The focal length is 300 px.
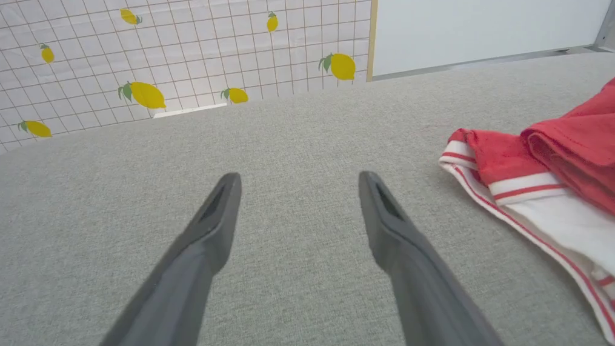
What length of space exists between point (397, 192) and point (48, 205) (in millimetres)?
302

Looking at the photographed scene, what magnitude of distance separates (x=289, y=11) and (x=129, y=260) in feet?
2.531

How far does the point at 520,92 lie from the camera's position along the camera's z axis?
0.364 meters

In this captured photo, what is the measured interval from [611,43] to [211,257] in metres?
1.906

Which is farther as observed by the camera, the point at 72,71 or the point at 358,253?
the point at 72,71

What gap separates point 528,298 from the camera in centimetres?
17.2

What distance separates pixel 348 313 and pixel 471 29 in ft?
4.278

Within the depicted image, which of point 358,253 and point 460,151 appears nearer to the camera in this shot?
point 358,253

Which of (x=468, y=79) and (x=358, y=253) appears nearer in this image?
(x=358, y=253)

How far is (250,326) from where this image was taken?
0.164m

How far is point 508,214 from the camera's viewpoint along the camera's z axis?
0.693 feet

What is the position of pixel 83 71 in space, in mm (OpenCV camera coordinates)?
(-602, -273, 734)

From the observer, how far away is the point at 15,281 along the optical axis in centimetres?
18.8

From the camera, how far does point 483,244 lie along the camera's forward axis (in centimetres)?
19.7

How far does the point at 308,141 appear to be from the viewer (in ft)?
0.963

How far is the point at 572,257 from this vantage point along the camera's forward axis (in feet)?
0.614

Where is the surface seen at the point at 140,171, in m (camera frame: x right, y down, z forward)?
(-0.160, -0.001, 0.272)

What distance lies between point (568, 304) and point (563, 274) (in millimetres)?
19

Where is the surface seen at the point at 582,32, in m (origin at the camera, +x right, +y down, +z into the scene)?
(1.203, -0.614, 1.288)

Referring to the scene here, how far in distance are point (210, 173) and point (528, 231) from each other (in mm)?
243

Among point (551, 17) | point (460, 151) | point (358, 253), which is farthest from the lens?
point (551, 17)

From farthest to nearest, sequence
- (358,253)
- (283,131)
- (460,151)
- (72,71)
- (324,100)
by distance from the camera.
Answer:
(72,71) → (324,100) → (283,131) → (460,151) → (358,253)

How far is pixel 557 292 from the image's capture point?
17.4 cm
